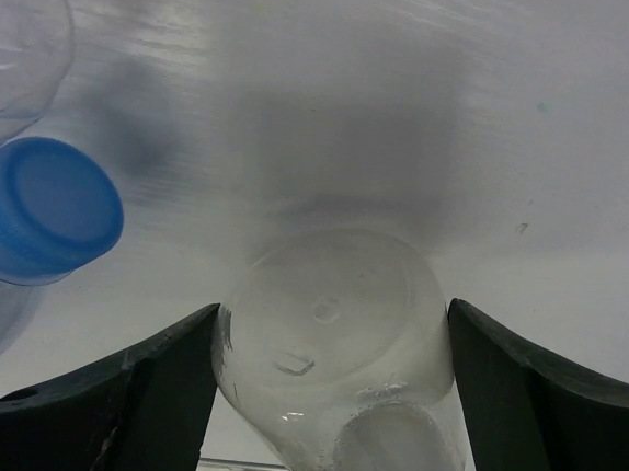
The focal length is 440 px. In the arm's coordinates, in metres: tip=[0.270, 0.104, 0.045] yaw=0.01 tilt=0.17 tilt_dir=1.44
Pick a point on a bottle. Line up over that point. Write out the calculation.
Bottle: at (332, 347)
Where the gripper would land: (337, 308)
Gap right in the image ~ -0.003 m
Gap up in the image ~ -0.010 m
Image right, in the arm's axes = (cos(yaw), sin(yaw)) = (cos(0.01), sin(0.01)) = (1.000, 0.010)
Image up, in the arm's axes = (-sin(yaw), cos(yaw)) = (-0.010, 1.000)
Move = gap right * image right + gap up * image up = -0.003 * (1.000, 0.010) + (-0.010) * (-0.010, 1.000) = (-0.003, -0.010) m
Goal = tip + move = (0.270, 0.104) + (-0.003, -0.010) = (0.267, 0.094) m
Distance to move = sqrt((-0.003)**2 + (-0.010)**2) = 0.010 m
Lined up before the move (within 0.02 m)? 0.010 < 0.02, so yes
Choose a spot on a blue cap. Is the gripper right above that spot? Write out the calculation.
Blue cap: at (61, 214)
Where the gripper would land: (337, 308)
Gap right in the image ~ -0.064 m
Gap up in the image ~ 0.053 m
Image right, in the arm's axes = (cos(yaw), sin(yaw)) = (cos(0.01), sin(0.01)) = (1.000, 0.010)
Image up, in the arm's axes = (-sin(yaw), cos(yaw)) = (-0.010, 1.000)
Move = gap right * image right + gap up * image up = -0.064 * (1.000, 0.010) + 0.053 * (-0.010, 1.000) = (-0.065, 0.052) m
Goal = tip + move = (0.270, 0.104) + (-0.065, 0.052) = (0.205, 0.156) m
Distance to move = sqrt((-0.065)**2 + 0.052**2) = 0.083 m
Lined up (within 0.02 m)? 0.083 >= 0.02, so no
